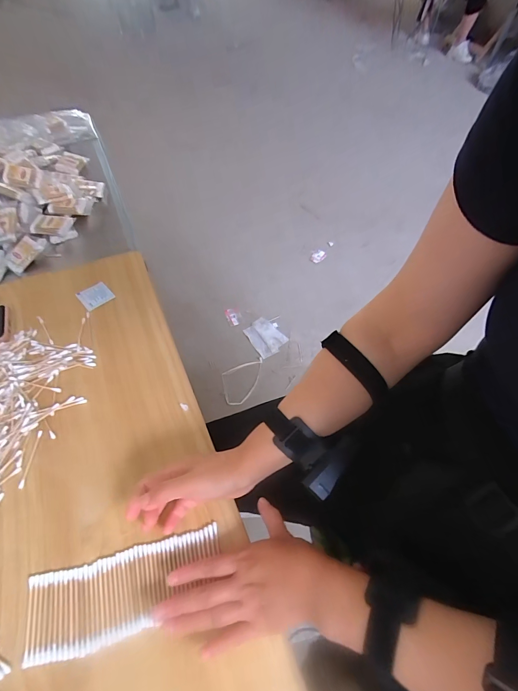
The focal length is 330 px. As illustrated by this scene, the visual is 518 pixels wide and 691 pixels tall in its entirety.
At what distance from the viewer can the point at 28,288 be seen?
0.554 m

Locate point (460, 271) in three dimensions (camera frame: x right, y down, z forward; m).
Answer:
(0.151, -0.055, 0.249)

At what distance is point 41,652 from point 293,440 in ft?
1.000

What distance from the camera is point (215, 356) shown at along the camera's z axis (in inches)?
43.81

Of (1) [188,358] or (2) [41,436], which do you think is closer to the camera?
(2) [41,436]

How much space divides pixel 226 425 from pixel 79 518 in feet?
0.704

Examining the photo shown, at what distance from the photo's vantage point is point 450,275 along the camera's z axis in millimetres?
256

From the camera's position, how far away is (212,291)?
5.019 ft

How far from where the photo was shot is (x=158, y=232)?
1.391m

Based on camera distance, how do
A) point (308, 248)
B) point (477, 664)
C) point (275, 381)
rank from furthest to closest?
point (308, 248), point (275, 381), point (477, 664)

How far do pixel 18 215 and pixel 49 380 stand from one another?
0.500 meters

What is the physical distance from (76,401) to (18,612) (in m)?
0.230

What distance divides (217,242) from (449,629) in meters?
1.492

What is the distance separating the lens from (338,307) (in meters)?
1.363

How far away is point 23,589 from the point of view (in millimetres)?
318

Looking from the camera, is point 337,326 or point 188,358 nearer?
point 188,358

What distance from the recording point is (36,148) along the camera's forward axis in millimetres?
990

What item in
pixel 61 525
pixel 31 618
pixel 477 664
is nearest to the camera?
pixel 477 664

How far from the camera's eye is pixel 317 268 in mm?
1447

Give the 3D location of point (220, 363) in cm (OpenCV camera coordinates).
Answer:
(-12.8, 6.4, 109.7)

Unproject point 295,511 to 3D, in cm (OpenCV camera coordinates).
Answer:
(4.8, 21.5, 41.2)

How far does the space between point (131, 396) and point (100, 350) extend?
9.8 centimetres
